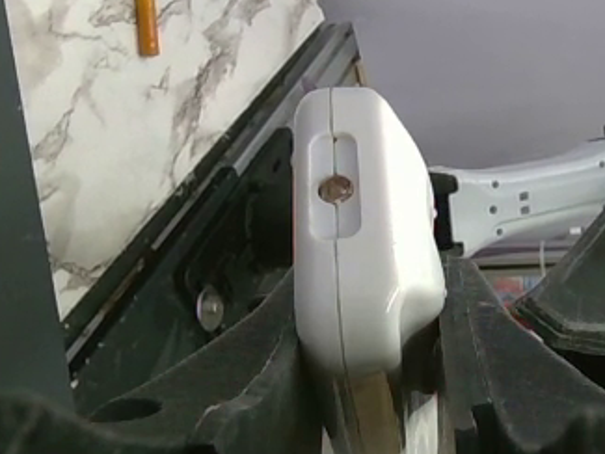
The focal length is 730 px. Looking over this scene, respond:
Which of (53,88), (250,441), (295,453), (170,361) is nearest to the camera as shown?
(250,441)

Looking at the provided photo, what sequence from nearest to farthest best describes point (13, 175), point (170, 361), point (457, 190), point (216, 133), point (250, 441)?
1. point (250, 441)
2. point (13, 175)
3. point (170, 361)
4. point (457, 190)
5. point (216, 133)

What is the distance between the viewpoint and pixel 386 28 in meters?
0.732

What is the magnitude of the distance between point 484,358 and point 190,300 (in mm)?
387

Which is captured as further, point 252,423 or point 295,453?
point 295,453

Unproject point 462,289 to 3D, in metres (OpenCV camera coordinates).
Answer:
(0.027, 0.011, 0.121)

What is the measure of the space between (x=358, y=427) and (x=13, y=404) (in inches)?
3.14

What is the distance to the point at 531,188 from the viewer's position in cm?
51.0

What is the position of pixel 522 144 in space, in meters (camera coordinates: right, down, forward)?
(0.237, -0.089, 0.759)

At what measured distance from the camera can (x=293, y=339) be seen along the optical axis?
104 millimetres

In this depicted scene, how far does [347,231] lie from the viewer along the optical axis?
105mm

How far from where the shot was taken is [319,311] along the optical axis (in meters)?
0.101

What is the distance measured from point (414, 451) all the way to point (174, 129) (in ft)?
1.217

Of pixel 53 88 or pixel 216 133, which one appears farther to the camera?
pixel 216 133

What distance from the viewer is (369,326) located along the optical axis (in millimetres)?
100

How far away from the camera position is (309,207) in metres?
0.109

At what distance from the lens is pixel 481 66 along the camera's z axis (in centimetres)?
72.2

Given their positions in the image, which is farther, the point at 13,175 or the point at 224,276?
the point at 224,276

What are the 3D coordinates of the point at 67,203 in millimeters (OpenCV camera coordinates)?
(-114, -12, 384)

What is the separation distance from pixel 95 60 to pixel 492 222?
0.897ft

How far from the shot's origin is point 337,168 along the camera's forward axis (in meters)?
0.110

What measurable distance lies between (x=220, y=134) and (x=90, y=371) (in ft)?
0.650

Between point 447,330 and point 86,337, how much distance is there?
1.038 ft
